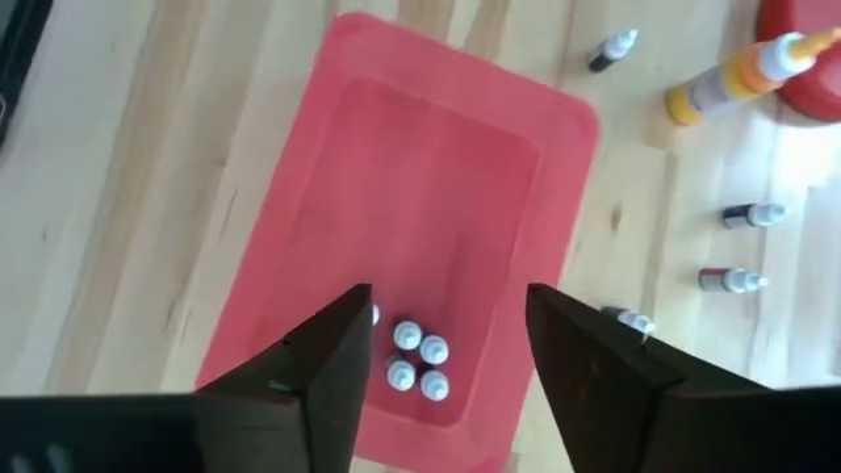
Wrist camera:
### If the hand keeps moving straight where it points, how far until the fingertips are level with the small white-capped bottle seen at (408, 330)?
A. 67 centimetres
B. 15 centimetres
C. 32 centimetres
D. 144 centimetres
B

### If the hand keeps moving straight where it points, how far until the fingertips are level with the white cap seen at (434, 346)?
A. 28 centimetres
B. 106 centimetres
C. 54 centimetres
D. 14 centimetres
D

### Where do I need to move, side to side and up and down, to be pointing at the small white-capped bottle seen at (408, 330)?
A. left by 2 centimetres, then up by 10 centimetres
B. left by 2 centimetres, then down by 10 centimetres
B

